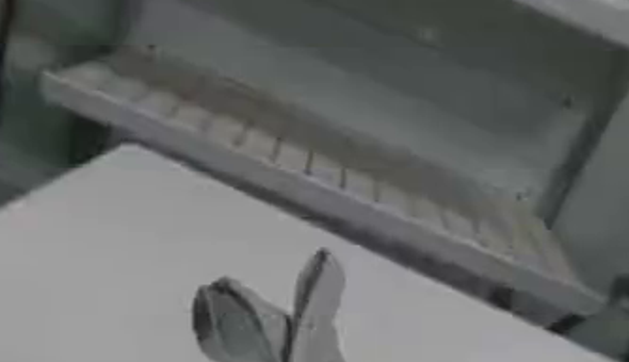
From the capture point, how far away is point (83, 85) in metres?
0.923

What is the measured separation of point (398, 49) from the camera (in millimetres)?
1258

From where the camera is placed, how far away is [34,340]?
302 mm

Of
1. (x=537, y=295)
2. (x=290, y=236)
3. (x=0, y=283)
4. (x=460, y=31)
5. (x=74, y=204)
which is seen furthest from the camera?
(x=460, y=31)

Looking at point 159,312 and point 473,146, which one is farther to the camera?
point 473,146

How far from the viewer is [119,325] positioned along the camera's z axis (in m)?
0.343

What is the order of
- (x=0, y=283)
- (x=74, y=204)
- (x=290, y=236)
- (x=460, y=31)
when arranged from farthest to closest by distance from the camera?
(x=460, y=31), (x=290, y=236), (x=74, y=204), (x=0, y=283)

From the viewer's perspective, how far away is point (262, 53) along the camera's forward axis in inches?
49.71

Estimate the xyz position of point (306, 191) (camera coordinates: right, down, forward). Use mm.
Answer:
(-15, 17, 934)

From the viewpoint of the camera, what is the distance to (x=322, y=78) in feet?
4.181

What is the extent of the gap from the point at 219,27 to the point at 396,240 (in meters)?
0.585

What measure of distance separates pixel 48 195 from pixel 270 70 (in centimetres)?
86.3

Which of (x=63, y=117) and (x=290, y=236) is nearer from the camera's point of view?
(x=290, y=236)

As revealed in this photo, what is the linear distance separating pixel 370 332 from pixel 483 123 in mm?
908

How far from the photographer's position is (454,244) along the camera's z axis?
0.944 meters

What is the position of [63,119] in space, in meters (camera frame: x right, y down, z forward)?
(-0.424, -0.104, 1.022)

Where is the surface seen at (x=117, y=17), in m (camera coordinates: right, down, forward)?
(-0.378, -0.310, 1.190)

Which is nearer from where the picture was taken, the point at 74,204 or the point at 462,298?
the point at 74,204

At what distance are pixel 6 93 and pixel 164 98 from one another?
0.266 metres

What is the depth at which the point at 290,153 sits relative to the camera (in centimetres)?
103.2

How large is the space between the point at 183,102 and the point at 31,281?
0.727 meters

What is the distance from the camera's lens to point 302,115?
4.108 feet

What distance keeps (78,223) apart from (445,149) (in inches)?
38.72
